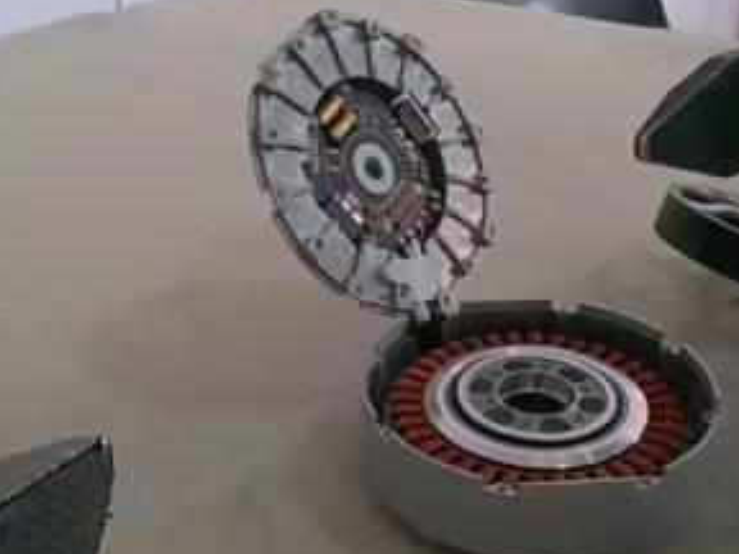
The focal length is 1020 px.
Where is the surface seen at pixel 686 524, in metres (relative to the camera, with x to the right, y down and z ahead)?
(0.076, 0.060, 0.239)

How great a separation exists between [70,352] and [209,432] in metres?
0.065

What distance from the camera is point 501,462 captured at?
23.1cm

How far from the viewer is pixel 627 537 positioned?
0.226m

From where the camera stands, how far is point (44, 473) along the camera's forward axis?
8.5 cm

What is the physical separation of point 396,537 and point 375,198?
8.9 cm

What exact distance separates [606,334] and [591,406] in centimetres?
3.5

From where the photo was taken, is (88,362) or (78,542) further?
(88,362)

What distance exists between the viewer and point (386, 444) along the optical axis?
0.774ft

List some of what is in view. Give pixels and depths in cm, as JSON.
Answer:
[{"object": "motor housing", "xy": [537, 424], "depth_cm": 24.6}]

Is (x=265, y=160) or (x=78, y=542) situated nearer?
(x=78, y=542)

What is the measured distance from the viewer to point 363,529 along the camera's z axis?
0.804 ft

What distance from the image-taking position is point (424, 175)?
286 mm

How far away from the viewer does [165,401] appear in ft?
0.969

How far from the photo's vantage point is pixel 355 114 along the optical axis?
0.272 m

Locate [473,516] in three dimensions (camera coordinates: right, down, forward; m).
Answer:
(0.023, 0.054, 0.224)

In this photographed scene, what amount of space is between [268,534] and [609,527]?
81 millimetres
